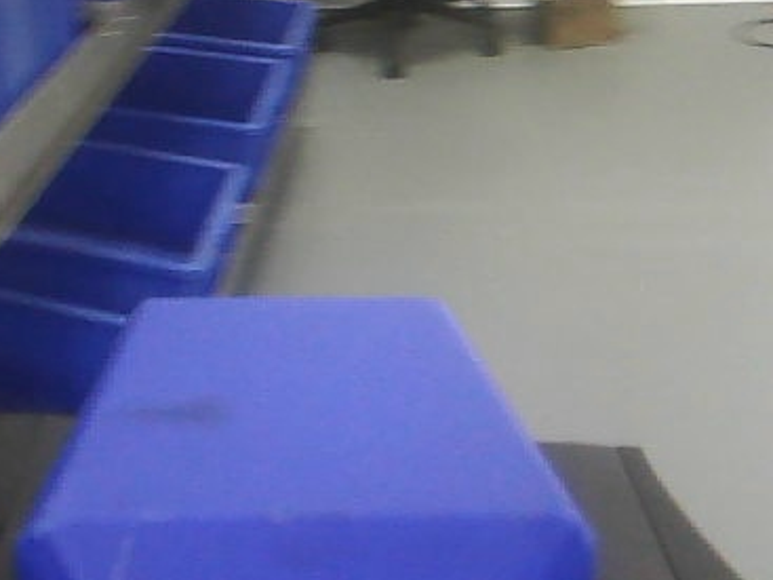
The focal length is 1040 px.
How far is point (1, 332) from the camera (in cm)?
145.2
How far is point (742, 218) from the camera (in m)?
2.298
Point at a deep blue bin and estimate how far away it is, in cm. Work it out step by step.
Pixel: (306, 557)
Opposite edges: (20, 564), (592, 564)
Apparent size = 592 - 20 = 572 px
True size ~ 4.1 cm
Distance from the camera = focal length * true size / apparent size = 1040 * 4.1 / 572 = 7.5 cm
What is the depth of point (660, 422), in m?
1.743
